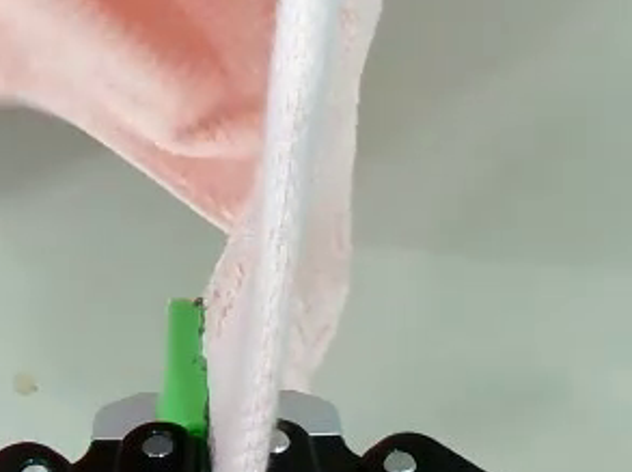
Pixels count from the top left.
Operator: Tell me the distance between the camera and the spot at [80, 158]. I need it in inches.
Robot: I'd say 19.1 inches.
Operator: Tell me the distance between the camera and the spot at [33, 367]. I need it in inches.
Robot: I'd say 20.7 inches.
Operator: Tell me the distance between the camera and the spot at [171, 223]. I need it in inches.
Robot: I'd say 19.1 inches.
Operator: Tell me the distance between the camera and the spot at [22, 238]. I need it in inches.
Robot: I'd say 19.8 inches.
